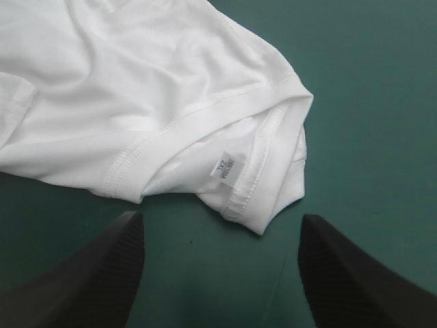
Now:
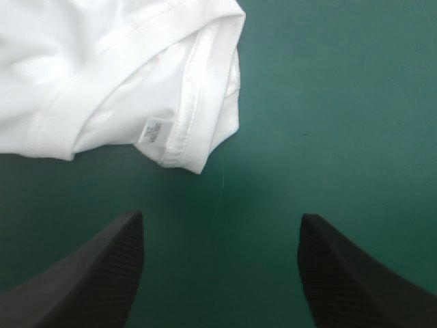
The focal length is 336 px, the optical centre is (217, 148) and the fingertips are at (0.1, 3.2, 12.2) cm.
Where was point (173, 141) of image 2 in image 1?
[241, 183]
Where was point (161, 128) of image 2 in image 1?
[233, 166]
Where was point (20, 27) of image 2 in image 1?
[126, 91]
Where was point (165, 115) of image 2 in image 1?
[237, 157]
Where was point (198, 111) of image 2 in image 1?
[268, 162]
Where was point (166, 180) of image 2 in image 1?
[225, 238]
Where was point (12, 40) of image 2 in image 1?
[118, 97]
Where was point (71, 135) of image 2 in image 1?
[145, 175]
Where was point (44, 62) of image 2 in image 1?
[136, 118]
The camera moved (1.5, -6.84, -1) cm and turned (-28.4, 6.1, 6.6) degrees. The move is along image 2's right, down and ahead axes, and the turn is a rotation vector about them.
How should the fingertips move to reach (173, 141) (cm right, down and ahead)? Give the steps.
Match in image 1: (241, 183)
Lens distortion: small
Corrected for the turn = (241, 183) rotated by (28.4, -6.1, -6.6) degrees = (199, 8)
Shift in y = 8 - 141 = -133 px
Pixels from centre = 8 - 148 = -140 px
Depth = (focal length × move down - pixels from centre × move ahead) / shift = (336 × (-6.84) - (-140) × (-1)) / (-133) = (-2298.24 - 140) / (-133) = -2438.24 / (-133) = 18.3 cm
Right of the camera = (x - centre x) × depth / focal length = (173 - 217) × 18.3 / 336 = -2.4 cm
Down from the camera = (y - centre y) × depth / focal length = (141 - 148) × 18.3 / 336 = -0.4 cm
Offset = (right, down, depth) - fingertips = (-2.4, -0.4, 18.3) - (0.1, 3.2, 12.2) = (-2.5, -3.6, 6.1) cm
Between the fingers? no
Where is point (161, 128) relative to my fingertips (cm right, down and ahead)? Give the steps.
Match in image 1: (233, 166)
Lens distortion: small
Corrected for the turn = (233, 166) rotated by (28.4, -6.1, -6.6) degrees = (188, -11)
Shift in y = -11 - 128 = -139 px
Pixels from centre = -11 - 148 = -159 px
Depth = (focal length × move down - pixels from centre × move ahead) / shift = (336 × (-6.84) - (-159) × (-1)) / (-139) = (-2298.24 - 159) / (-139) = -2457.24 / (-139) = 17.7 cm
Right of the camera = (x - centre x) × depth / focal length = (161 - 217) × 17.7 / 336 = -2.9 cm
Down from the camera = (y - centre y) × depth / focal length = (128 - 148) × 17.7 / 336 = -1.1 cm
Offset = (right, down, depth) - fingertips = (-2.9, -1.1, 17.7) - (0.1, 3.2, 12.2) = (-3.0, -4.3, 5.5) cm
Between the fingers? no
